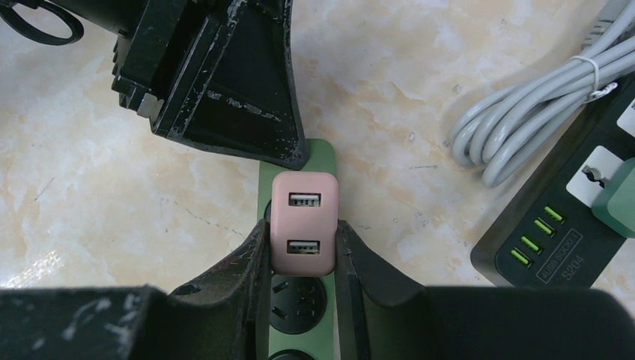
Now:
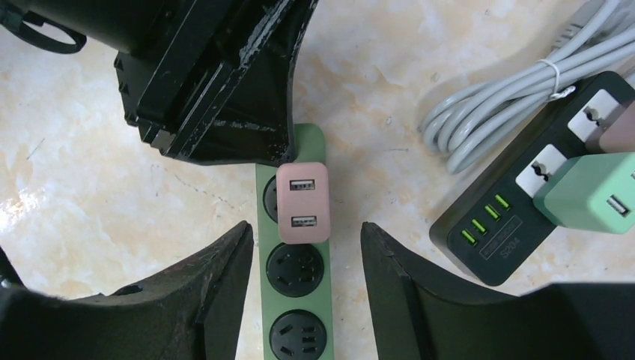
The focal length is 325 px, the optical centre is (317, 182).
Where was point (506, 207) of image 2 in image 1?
[560, 220]
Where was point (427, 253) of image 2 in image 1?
[471, 282]
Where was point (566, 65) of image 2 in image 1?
[604, 59]
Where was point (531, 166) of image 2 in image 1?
[581, 171]
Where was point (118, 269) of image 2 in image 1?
hidden
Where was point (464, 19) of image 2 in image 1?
[480, 30]
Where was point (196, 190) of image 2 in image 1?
[208, 224]
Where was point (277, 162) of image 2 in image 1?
moved
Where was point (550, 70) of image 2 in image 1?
[587, 66]
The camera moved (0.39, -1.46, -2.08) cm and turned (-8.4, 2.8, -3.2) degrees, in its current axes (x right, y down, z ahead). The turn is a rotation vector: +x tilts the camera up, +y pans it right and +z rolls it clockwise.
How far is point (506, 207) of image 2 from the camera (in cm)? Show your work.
Same point in image 1: (560, 220)
Lens distortion: small
Without the rotation = (560, 220) rotated by (8.4, -2.8, 3.2) degrees = (533, 184)
Shift in x = 533 − 506 = 27 px
Pixels from centre = 533 − 317 = 216 px
Depth = (focal length × move right − pixels from centre × move ahead) ÷ shift = (325 × 0.39 − 216 × (-2.08)) ÷ 27 = (126.75 − (-449.28)) ÷ 27 = 576.03 ÷ 27 = 21.3 cm
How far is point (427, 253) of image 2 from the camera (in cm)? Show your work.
Same point in image 1: (471, 282)
Lens distortion: small
Without the rotation = (471, 282) rotated by (8.4, -2.8, 3.2) degrees = (443, 238)
Shift in x = 443 − 427 = 16 px
Pixels from centre = 443 − 317 = 126 px
Depth = (focal length × move right − pixels from centre × move ahead) ÷ shift = (325 × 0.39 − 126 × (-2.08)) ÷ 16 = (126.75 − (-262.08)) ÷ 16 = 388.83 ÷ 16 = 24.3 cm
